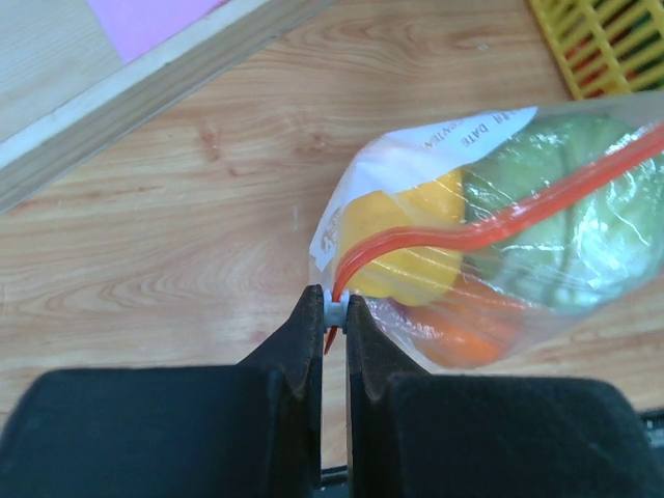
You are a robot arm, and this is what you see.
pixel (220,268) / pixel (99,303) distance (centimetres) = 10.1
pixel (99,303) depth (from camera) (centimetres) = 32.8
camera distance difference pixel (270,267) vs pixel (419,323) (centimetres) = 12.4
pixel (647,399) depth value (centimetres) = 36.9
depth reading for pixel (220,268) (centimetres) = 33.9
